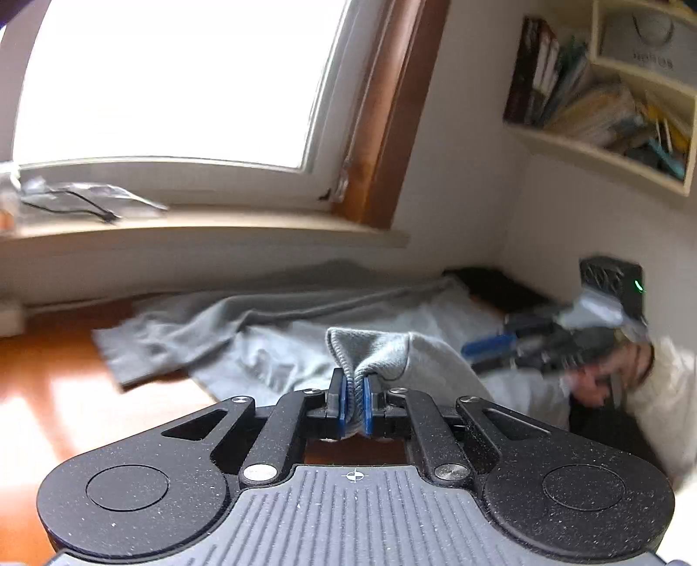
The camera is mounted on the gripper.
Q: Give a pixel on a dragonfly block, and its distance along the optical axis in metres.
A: No dragonfly block in view, so I can't say.
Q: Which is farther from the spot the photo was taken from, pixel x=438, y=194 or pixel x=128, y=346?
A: Pixel x=438, y=194 is more distant.
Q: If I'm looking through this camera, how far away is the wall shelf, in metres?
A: About 0.561 m.
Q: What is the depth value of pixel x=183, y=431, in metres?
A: Around 0.073 m.
